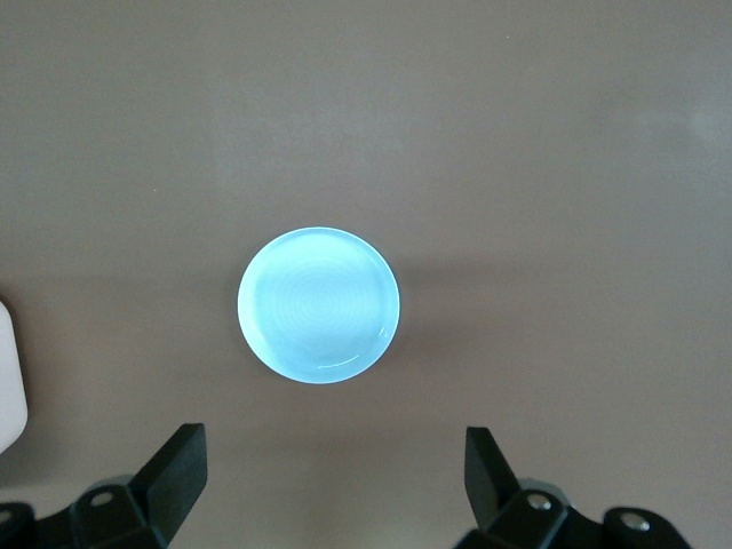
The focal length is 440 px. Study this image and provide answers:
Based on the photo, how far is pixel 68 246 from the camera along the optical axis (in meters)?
0.495

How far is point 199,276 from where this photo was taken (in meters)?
0.510

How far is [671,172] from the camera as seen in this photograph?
20.68 inches

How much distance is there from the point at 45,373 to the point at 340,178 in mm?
417

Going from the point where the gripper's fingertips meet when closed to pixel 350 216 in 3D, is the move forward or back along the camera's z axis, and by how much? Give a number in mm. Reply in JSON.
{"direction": "forward", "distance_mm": 346}

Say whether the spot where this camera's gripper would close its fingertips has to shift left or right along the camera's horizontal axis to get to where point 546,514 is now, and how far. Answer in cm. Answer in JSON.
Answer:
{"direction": "right", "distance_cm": 5.1}

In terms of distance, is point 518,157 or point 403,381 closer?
point 518,157

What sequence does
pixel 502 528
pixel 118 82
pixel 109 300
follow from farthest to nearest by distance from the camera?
1. pixel 109 300
2. pixel 118 82
3. pixel 502 528

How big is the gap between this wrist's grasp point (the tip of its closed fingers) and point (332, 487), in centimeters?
45.8

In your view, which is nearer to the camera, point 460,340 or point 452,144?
point 452,144

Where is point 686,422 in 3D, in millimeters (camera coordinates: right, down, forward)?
(424, 195, 584)

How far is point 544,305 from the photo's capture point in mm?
544

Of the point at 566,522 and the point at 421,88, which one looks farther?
the point at 421,88

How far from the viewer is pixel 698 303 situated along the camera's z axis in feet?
1.826

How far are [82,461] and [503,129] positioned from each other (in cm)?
64.4

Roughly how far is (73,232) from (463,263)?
1.466 ft

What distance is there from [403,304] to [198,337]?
24.6cm

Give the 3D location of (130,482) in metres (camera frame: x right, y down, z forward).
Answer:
(-0.062, 0.053, 0.114)

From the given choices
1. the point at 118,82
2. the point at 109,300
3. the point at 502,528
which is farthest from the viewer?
the point at 109,300

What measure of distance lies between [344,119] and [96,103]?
0.875 ft

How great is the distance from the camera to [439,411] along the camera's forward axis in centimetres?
55.8

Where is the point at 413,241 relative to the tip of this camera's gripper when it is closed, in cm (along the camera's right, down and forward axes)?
(6.3, -10.0, 35.6)

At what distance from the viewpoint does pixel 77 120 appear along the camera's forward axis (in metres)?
0.473

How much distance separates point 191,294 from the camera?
1.684 ft

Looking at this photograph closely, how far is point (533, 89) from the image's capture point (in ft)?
1.635

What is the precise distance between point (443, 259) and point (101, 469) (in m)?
0.494

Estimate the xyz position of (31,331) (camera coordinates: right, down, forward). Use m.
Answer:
(-0.391, 0.064, 0.508)
